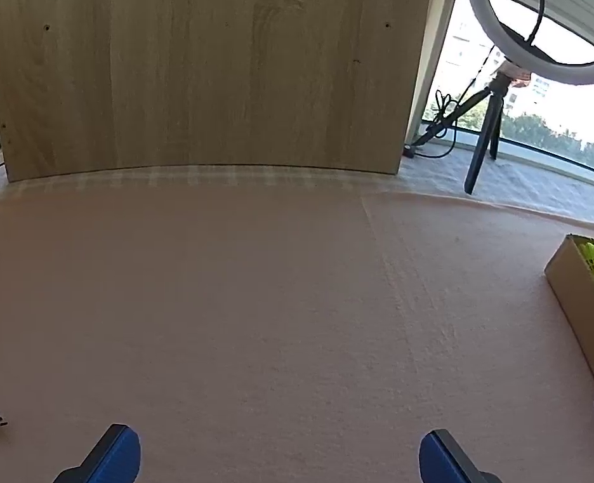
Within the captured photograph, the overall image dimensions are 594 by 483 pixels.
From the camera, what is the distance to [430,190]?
522mm

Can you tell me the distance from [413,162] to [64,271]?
498 millimetres

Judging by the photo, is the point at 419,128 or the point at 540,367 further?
the point at 419,128

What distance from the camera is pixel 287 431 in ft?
0.810

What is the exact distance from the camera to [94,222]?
15.32 inches

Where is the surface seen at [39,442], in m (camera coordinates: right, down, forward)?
(-0.186, 0.134, 0.207)

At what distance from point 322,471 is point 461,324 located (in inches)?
7.79

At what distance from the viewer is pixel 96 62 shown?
1.301 ft

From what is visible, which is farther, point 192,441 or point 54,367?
point 54,367

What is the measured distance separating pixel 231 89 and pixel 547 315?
45.1 centimetres

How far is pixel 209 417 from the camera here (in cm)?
24.7

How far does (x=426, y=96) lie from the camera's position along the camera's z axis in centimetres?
56.4

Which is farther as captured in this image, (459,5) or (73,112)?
(459,5)

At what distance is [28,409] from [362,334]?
11.00 inches

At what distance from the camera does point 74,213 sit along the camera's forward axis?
39.9 centimetres

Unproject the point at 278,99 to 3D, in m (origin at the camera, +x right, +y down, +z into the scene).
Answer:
(-0.021, -0.178, 0.463)

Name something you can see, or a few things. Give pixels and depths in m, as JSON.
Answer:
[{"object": "large wooden board", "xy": [209, 33], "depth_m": 0.407}]

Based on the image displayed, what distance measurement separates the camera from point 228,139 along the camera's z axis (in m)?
0.480
